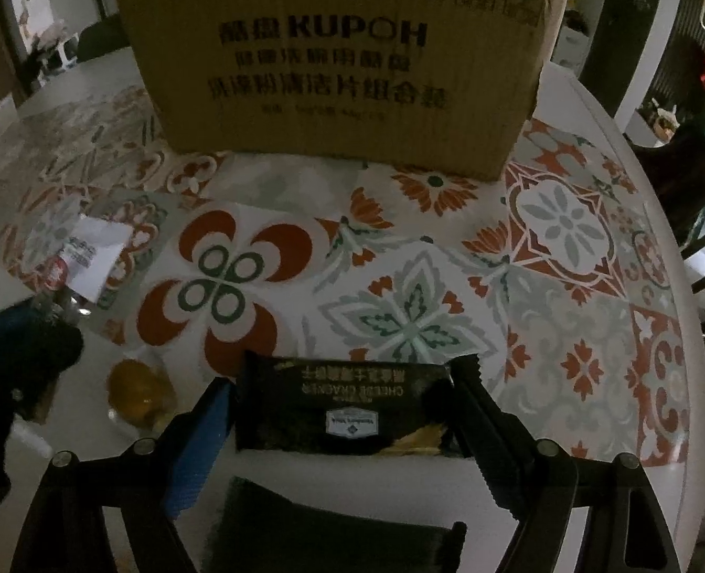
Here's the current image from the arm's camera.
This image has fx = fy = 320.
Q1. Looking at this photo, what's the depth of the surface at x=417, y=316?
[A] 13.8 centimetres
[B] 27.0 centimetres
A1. A

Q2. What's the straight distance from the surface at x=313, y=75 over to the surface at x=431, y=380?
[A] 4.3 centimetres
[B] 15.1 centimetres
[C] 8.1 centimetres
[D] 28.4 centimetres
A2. B

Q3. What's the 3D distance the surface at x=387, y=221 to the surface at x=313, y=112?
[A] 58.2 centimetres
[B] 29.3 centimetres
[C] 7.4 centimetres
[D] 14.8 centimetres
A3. C

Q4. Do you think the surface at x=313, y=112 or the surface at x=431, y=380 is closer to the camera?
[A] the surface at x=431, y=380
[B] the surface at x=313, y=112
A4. A

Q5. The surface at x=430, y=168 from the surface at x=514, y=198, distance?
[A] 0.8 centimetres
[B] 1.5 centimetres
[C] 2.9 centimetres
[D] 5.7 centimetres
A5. D

